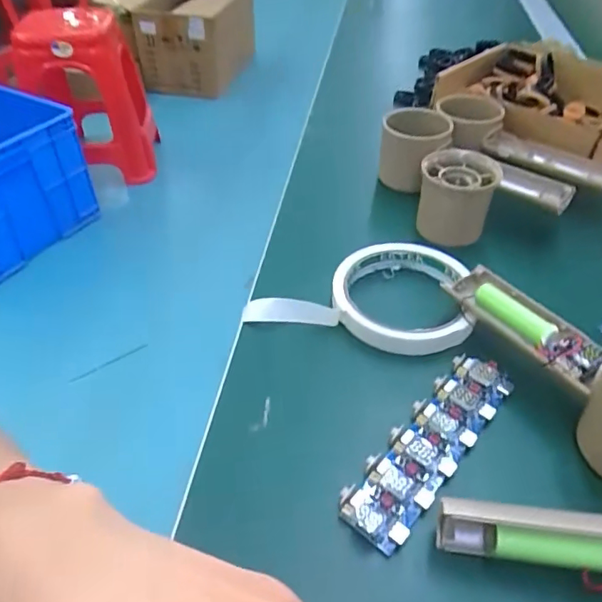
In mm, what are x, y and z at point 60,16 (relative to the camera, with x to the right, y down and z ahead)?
(-600, -710, 1290)

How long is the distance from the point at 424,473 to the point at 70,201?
1.408m

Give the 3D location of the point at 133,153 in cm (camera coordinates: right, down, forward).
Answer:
(-49.9, -43.7, 153.4)

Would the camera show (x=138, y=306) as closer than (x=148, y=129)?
No

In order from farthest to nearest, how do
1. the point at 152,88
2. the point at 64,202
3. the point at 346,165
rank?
the point at 152,88 → the point at 346,165 → the point at 64,202

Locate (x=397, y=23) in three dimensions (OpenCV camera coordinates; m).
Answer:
(0.196, -0.562, 1.048)

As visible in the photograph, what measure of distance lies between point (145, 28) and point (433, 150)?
1.614m

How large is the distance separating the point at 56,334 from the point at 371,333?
5.084 feet

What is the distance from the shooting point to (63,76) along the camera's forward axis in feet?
5.112

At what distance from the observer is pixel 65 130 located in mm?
1262

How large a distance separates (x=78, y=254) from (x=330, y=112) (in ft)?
2.770

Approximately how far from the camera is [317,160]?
1531 millimetres

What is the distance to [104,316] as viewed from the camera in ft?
5.492

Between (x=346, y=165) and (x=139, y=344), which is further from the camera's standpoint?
(x=139, y=344)

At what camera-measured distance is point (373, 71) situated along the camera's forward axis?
1.227m

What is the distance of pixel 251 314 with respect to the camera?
0.332m

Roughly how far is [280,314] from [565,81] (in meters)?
0.426

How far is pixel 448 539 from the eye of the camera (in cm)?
23.1

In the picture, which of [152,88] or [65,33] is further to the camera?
[152,88]

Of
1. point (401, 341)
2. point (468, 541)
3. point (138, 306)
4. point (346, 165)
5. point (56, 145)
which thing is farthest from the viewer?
point (138, 306)

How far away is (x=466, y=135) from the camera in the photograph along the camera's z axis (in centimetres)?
43.0

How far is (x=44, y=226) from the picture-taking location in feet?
4.679

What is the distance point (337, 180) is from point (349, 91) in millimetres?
360
